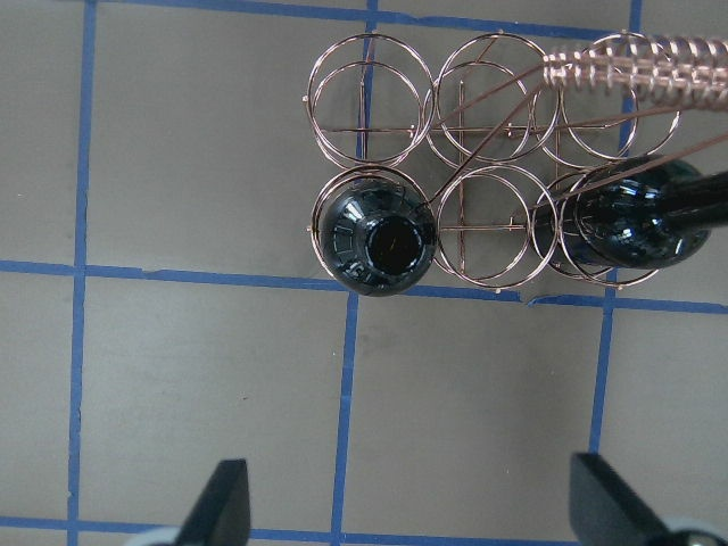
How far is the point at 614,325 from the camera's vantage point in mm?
489

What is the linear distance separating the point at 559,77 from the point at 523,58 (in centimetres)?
34.2

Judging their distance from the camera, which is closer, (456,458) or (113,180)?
(113,180)

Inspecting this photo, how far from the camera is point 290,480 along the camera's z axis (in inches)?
19.30

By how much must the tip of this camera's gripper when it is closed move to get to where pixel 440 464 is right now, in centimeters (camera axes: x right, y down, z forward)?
(5.5, 12.3, 33.4)

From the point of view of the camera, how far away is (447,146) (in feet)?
1.55

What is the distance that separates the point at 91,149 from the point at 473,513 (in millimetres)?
482

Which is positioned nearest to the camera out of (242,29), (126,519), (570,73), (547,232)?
(570,73)

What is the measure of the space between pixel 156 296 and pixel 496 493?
0.36 metres

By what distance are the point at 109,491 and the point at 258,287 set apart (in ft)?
0.78

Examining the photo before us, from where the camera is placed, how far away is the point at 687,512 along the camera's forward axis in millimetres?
507

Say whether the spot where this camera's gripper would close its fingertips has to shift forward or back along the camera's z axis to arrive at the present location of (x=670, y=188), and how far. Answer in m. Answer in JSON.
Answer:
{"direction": "forward", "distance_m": 0.130}

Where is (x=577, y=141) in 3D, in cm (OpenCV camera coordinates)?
(18.0, -11.2, 45.8)

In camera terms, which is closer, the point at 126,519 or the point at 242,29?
the point at 242,29

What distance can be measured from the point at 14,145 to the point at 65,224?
8.1 cm

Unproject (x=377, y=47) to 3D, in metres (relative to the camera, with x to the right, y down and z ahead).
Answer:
(0.006, -0.196, 0.463)

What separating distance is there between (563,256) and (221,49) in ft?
1.10

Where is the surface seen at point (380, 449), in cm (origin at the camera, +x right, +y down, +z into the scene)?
(0.9, 16.8, 49.1)

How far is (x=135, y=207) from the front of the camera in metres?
0.47

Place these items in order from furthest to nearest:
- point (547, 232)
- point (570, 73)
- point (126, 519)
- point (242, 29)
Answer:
point (126, 519) → point (242, 29) → point (547, 232) → point (570, 73)

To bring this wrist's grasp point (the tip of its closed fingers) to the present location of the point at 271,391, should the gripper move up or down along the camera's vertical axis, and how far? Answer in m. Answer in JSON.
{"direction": "down", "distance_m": 0.052}

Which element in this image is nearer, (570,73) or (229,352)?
(570,73)

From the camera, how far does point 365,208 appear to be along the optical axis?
308 mm

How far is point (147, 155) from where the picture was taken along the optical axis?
462 millimetres

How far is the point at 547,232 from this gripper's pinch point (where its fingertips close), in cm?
28.8

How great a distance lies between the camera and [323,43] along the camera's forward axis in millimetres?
461

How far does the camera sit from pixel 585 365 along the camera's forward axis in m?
0.49
